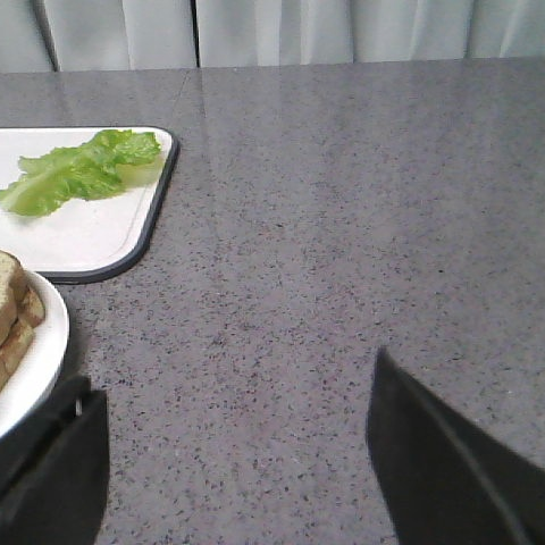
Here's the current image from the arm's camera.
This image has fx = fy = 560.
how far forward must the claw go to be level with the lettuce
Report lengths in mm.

390 mm

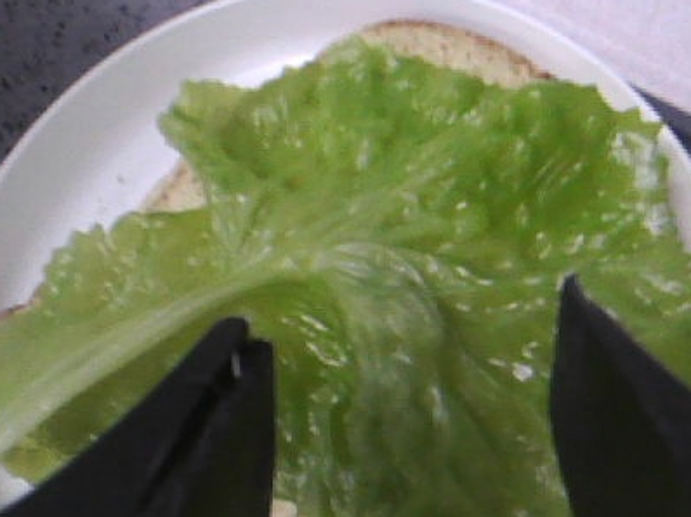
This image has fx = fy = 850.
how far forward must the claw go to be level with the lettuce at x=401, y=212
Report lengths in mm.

69 mm

